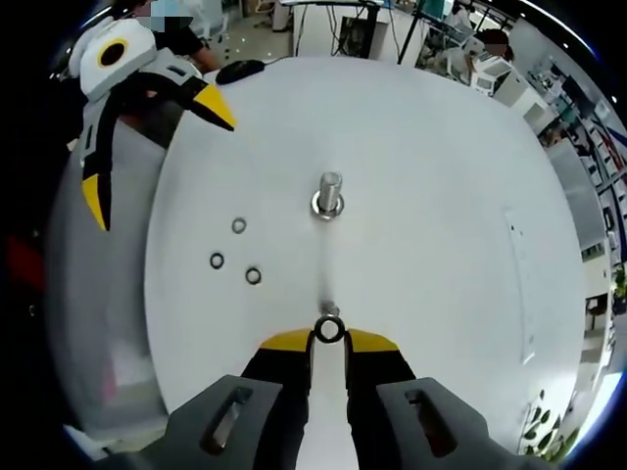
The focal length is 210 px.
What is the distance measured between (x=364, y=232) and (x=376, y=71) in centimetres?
39.7

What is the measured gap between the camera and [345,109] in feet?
0.954

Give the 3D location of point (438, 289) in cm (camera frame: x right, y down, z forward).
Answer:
(14.1, 6.0, 21.6)

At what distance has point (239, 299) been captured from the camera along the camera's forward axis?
0.202 meters

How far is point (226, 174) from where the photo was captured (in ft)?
0.798

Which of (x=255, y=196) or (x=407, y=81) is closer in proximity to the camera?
(x=255, y=196)

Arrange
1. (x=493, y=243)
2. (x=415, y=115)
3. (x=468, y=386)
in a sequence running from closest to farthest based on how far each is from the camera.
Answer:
(x=468, y=386) → (x=493, y=243) → (x=415, y=115)

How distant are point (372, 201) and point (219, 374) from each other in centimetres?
27.1

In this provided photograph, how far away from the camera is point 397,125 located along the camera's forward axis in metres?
0.288

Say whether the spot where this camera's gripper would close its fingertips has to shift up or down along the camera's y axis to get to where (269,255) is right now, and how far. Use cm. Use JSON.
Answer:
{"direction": "up", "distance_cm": 4.5}

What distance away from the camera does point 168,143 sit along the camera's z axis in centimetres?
26.2

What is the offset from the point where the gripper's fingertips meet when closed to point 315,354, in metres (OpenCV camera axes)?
(-0.009, 0.056, 0.064)

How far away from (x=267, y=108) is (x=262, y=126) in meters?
0.049

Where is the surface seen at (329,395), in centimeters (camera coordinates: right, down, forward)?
(0.9, 16.6, 17.7)

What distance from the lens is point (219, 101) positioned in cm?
12.7

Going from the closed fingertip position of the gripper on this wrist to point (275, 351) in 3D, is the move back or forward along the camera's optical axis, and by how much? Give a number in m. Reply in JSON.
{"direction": "back", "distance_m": 0.049}

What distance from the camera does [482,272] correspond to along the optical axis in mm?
225

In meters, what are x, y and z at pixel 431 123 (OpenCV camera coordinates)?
(0.203, -0.213, 0.300)

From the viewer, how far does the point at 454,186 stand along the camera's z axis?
0.261 meters

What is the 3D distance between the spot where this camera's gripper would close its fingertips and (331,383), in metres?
0.106

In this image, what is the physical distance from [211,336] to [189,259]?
0.092 metres

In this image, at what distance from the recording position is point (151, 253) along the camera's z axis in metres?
0.208

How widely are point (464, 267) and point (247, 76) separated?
1.714ft

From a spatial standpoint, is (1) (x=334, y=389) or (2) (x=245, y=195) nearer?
(1) (x=334, y=389)

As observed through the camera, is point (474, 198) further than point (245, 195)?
Yes

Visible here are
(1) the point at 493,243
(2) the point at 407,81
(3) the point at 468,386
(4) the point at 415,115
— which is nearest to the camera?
(3) the point at 468,386

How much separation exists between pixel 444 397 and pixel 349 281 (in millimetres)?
170
